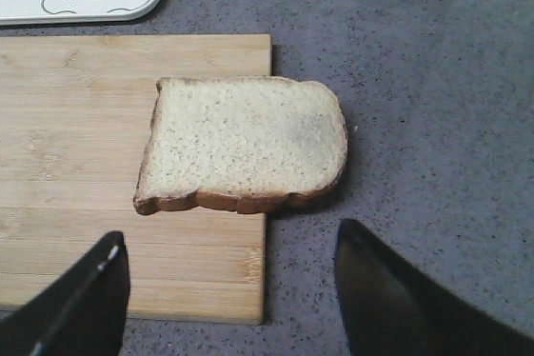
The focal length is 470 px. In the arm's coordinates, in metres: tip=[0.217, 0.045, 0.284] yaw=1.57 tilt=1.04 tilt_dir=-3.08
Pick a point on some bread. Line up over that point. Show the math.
Bread: at (247, 144)
Where the gripper would land: below the picture
Offset right in the picture ≈ -0.007 m
Offset up in the picture ≈ 0.146 m
Picture right, in the arm's axes = (cos(yaw), sin(yaw)) = (cos(1.57), sin(1.57)) = (0.001, 1.000)
Picture up, in the arm's axes = (-sin(yaw), cos(yaw)) = (-1.000, 0.001)
Move = offset right × picture right + offset up × picture up = -0.007 × (0.001, 1.000) + 0.146 × (-1.000, 0.001) = (-0.146, -0.007) m
Target = tip + move = (0.217, 0.045) + (-0.146, -0.007) = (0.071, 0.038) m
Length of the move = √((-0.146)² + (-0.007)²) = 0.146 m
Already lined up (within 0.02 m)? 0.146 ≥ 0.02, so no
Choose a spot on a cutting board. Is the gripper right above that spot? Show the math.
Cutting board: at (37, 131)
Where the gripper would land: below the picture
Offset right in the picture ≈ -0.168 m
Offset up in the picture ≈ 0.182 m
Picture right, in the arm's axes = (cos(yaw), sin(yaw)) = (cos(1.57), sin(1.57)) = (0.001, 1.000)
Picture up, in the arm's axes = (-sin(yaw), cos(yaw)) = (-1.000, 0.001)
Move = offset right × picture right + offset up × picture up = -0.168 × (0.001, 1.000) + 0.182 × (-1.000, 0.001) = (-0.182, -0.168) m
Target = tip + move = (0.217, 0.045) + (-0.182, -0.168) = (0.035, -0.123) m
Length of the move = √((-0.182)² + (-0.168)²) = 0.248 m
Lined up (within 0.02 m)? 0.248 ≥ 0.02, so no
